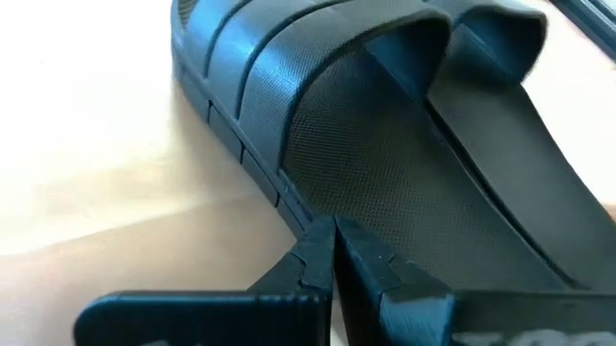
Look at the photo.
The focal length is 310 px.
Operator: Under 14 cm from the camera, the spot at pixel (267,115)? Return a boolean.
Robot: true
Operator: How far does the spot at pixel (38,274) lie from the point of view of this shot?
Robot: 10.0 cm, roughly.
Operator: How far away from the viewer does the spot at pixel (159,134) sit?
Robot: I'd estimate 13.8 cm.
